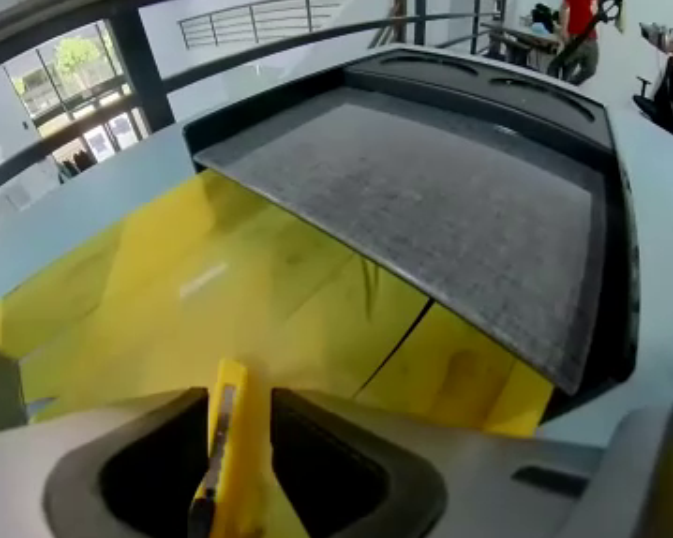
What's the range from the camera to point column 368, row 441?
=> 6 centimeters.
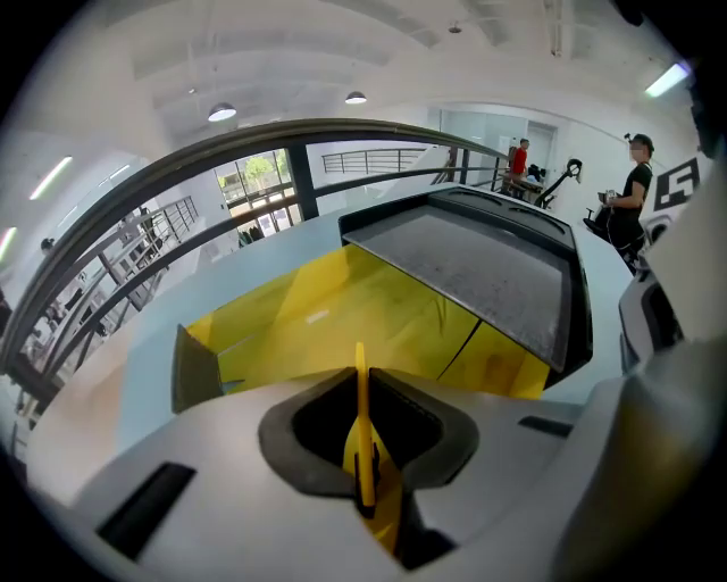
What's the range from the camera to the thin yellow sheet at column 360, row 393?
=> 10 centimeters.
